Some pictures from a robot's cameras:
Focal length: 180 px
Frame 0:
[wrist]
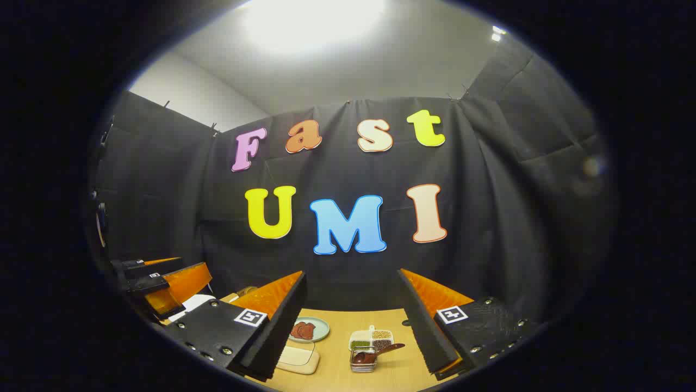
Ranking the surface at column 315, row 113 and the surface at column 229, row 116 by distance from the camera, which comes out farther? That would be the surface at column 229, row 116.
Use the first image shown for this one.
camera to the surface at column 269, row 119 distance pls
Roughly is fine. Somewhere near 103 cm.
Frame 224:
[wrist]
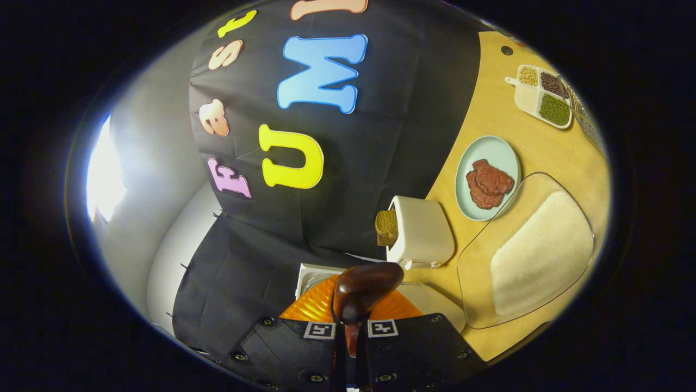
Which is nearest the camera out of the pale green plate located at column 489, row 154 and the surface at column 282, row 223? Looks like the pale green plate located at column 489, row 154.
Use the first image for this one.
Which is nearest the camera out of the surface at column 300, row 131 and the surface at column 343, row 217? The surface at column 343, row 217 is nearer the lens.
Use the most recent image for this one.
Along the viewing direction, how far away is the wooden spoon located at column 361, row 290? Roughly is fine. Roughly 8 cm.
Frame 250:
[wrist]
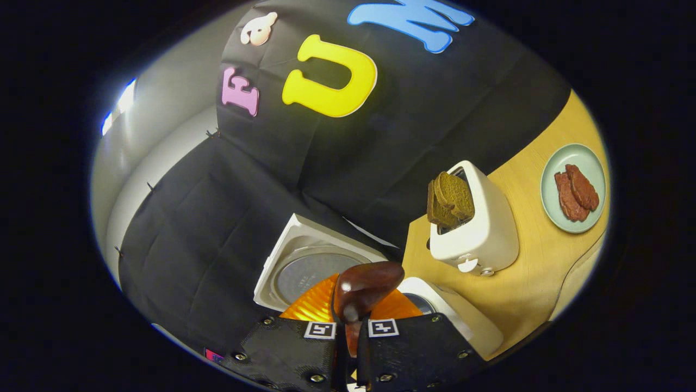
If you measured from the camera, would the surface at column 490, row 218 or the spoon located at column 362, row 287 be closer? Pretty sure it's the spoon located at column 362, row 287.
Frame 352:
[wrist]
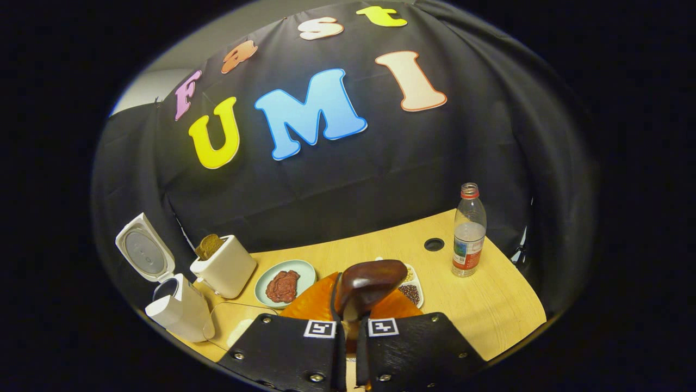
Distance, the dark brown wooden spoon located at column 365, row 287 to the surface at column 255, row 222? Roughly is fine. Approximately 72 cm.
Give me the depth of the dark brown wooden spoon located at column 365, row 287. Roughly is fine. About 7 cm.
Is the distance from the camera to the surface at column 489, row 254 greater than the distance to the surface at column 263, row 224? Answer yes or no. no
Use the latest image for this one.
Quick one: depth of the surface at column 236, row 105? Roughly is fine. I'd estimate 50 cm.
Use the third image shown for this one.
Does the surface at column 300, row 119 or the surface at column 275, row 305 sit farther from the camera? The surface at column 300, row 119 is the farther one.
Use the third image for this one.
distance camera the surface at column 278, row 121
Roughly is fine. That's 61 cm.
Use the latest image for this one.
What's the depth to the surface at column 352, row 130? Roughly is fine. It's about 52 cm away.
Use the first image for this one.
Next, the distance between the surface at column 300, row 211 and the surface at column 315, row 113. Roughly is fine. approx 74 cm
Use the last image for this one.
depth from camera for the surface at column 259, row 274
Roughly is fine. The camera is 52 cm from the surface at column 259, row 274.
